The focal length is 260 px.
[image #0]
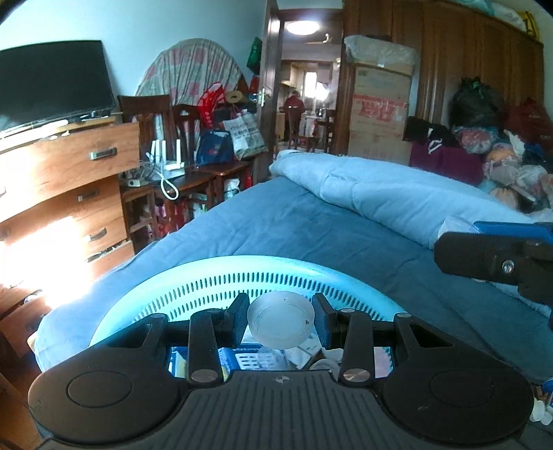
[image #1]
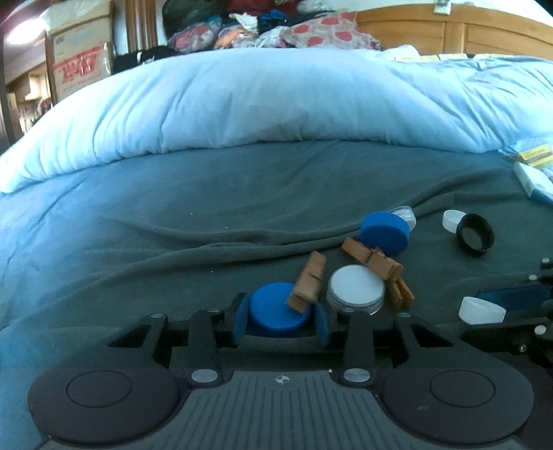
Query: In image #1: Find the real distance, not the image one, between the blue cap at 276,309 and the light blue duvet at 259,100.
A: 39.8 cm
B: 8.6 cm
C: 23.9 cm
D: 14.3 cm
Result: A
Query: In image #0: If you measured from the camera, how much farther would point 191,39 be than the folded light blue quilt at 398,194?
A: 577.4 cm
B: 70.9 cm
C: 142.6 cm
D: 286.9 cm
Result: B
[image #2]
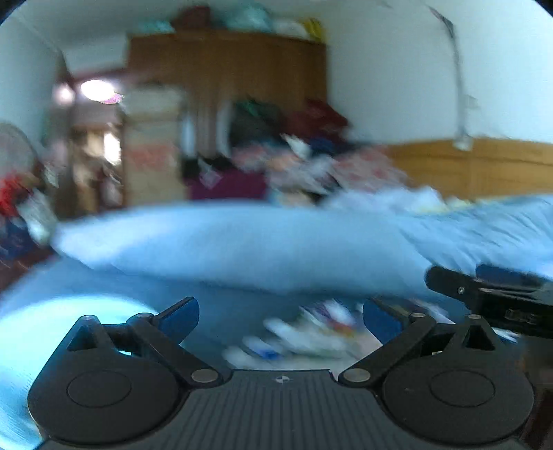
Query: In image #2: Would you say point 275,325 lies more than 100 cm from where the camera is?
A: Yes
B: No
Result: B
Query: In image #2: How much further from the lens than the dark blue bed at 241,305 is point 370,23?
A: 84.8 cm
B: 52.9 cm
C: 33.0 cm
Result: A
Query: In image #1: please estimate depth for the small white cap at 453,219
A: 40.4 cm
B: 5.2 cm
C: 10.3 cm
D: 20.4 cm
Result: D
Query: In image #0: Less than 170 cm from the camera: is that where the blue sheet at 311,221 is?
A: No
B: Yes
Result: B
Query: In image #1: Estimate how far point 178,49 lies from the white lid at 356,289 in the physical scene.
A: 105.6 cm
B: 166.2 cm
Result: B
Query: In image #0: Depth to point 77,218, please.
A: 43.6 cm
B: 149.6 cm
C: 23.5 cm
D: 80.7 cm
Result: D
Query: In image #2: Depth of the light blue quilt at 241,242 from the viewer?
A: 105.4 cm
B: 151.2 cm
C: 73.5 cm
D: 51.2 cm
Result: C
